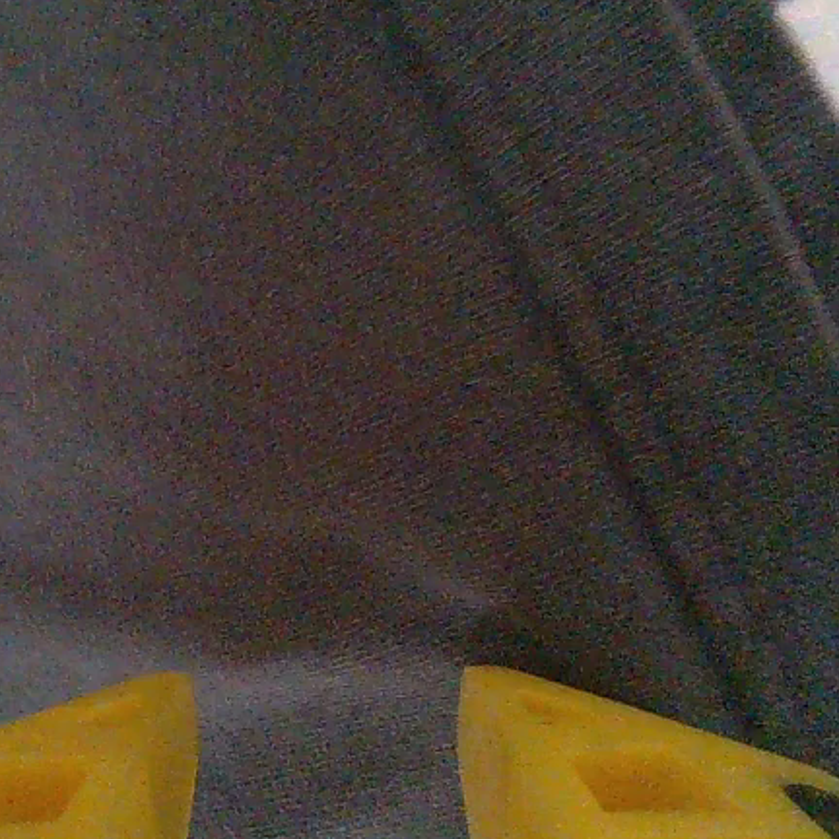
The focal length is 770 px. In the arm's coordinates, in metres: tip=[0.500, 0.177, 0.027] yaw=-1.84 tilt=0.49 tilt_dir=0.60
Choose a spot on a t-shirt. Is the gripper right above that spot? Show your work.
T-shirt: pixel (175, 302)
Going straight down, the gripper lands at: (353, 674)
Error right in the picture ≈ -0.022 m
Error up in the picture ≈ 0.049 m
Picture right, in the arm's axes = (cos(yaw), sin(yaw)) = (cos(-1.84), sin(-1.84)) = (-0.266, -0.964)
Picture up, in the arm's axes = (-sin(yaw), cos(yaw)) = (0.964, -0.266)
Move = error right × picture right + error up × picture up = -0.022 × (-0.266, -0.964) + 0.049 × (0.964, -0.266) = (0.053, 0.008) m
Goal = tip + move = (0.500, 0.177) + (0.053, 0.008) = (0.553, 0.185) m
Distance to move = √(0.053² + 0.008²) = 0.054 m
Lined up (within 0.02 m)? 0.054 ≥ 0.02, so no
